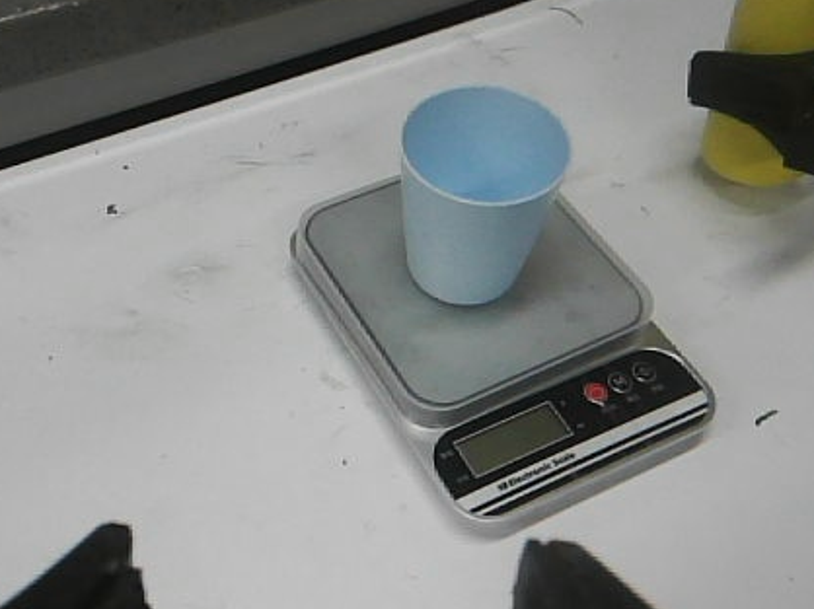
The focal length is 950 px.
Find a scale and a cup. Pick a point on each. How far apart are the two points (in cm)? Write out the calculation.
Scale: pixel (532, 397), depth ≈ 45.6 cm
Cup: pixel (485, 150), depth ≈ 45.7 cm
Gap across the image ≈ 12.0 cm
Depth gap = 45.7 − 45.6 = 0.1 cm
Total distance = √(gap across the image² + depth gap²) = √(12.0² + 0.1²) = 12.0 cm
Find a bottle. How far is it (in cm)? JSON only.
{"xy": [801, 2], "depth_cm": 45.7}
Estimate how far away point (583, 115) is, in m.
0.61
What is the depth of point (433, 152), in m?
0.45
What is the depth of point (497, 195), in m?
0.47
